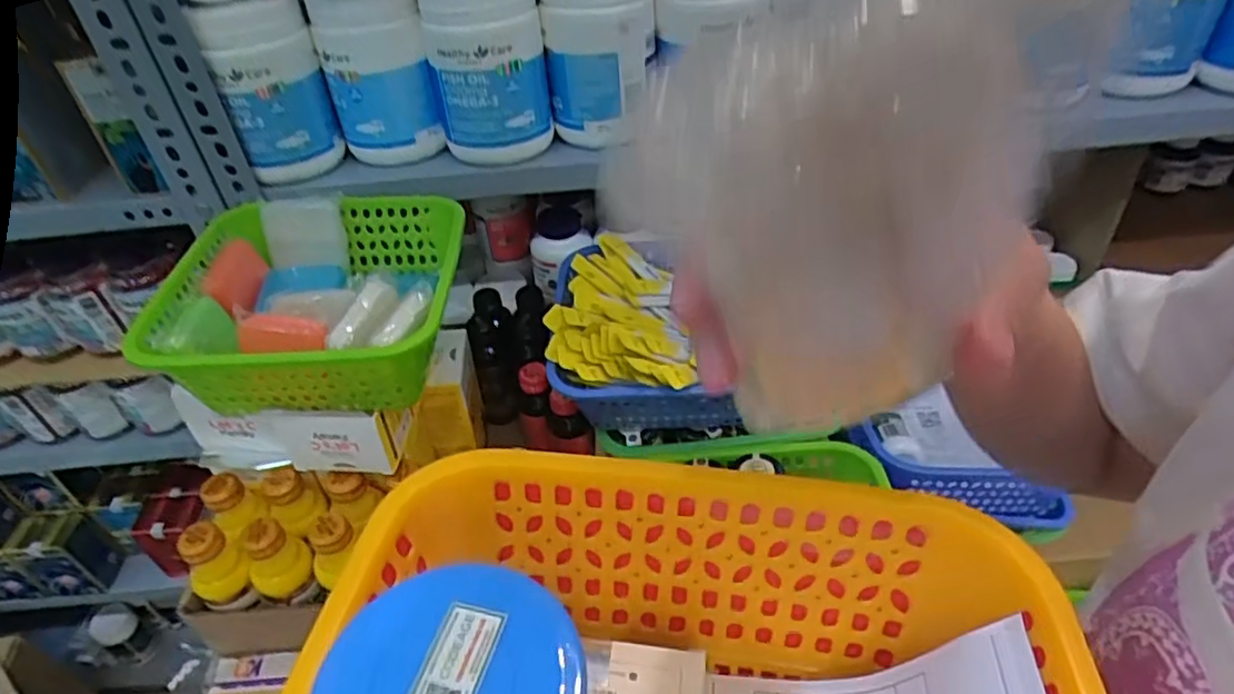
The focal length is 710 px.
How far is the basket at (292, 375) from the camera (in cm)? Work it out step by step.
Edge pixels: (124, 337), (442, 327)
Real span ≈ 23.1 cm
Span in pixels = √((442 - 124)² + (337 - 327)²) = 318 px
Depth = focal length × real span / span in pixels = 710 × 23.1 / 318 = 51.6 cm
